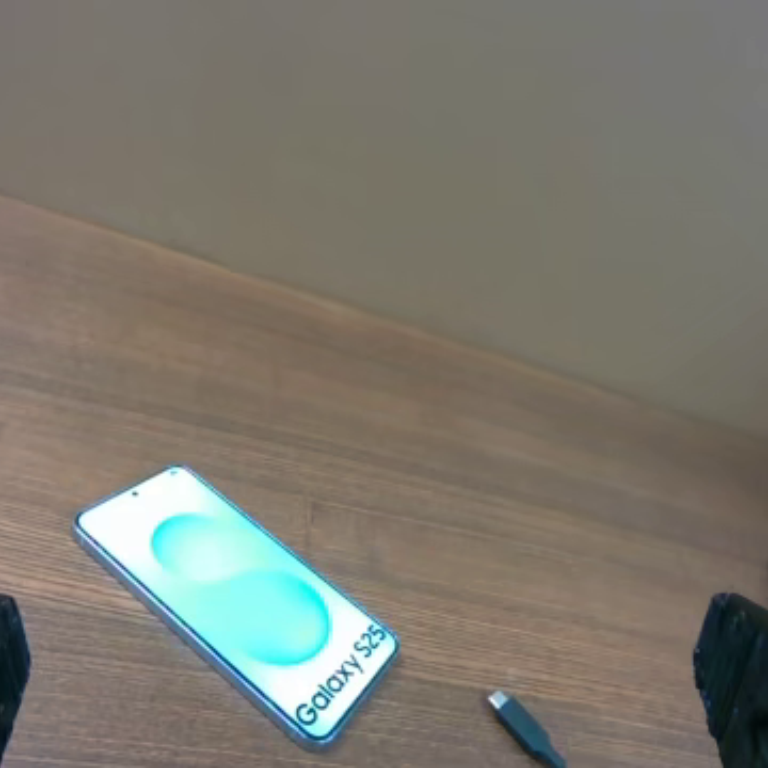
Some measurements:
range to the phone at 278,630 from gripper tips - 222 mm.
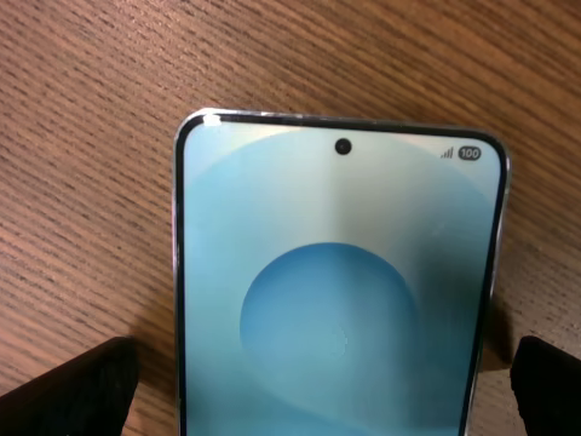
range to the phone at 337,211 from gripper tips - 36 mm.
